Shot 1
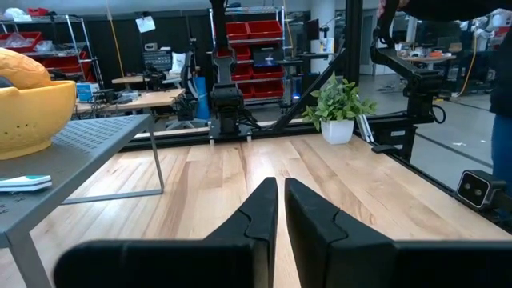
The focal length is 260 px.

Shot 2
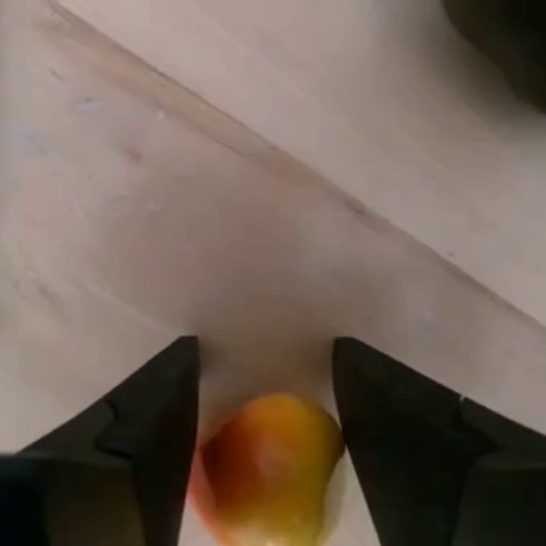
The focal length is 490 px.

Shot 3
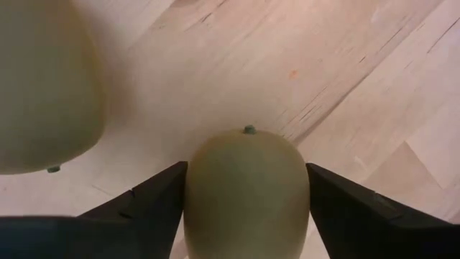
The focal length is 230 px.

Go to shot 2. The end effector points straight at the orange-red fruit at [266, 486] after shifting 0.2 cm left and 1.3 cm down.
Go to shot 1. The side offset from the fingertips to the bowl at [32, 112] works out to 23.6 cm left.
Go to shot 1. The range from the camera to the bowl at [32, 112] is 25.6 cm.
